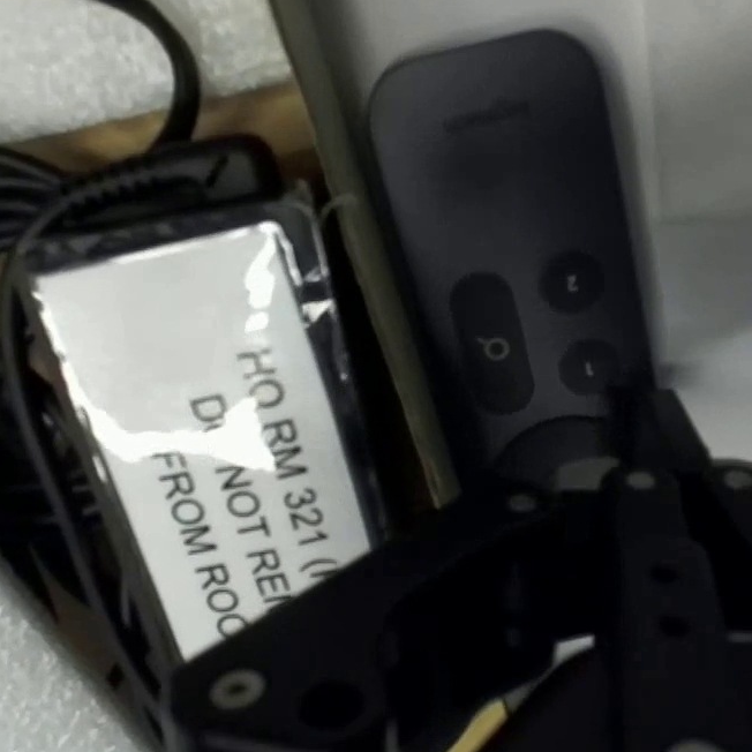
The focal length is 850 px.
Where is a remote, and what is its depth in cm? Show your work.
Position in the image: (503, 216)
Edge pixels: (471, 45), (552, 474)
Apparent size = sqrt((552 - 471)^2 + (474 - 45)^2) = 437 px
Physical size: about 9.2 cm
Depth = focal length * physical size / apparent size = 850 * 9.2 / 437 = 17.9 cm
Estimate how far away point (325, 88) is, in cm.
15.1
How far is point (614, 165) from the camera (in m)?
0.166
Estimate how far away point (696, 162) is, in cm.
16.8
